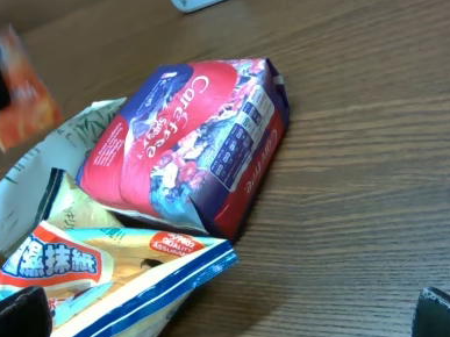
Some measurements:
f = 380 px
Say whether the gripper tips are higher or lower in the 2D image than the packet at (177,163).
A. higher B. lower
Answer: B
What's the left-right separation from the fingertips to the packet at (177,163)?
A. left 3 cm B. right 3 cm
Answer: A
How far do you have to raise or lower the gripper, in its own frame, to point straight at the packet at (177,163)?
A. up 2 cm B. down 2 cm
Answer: B
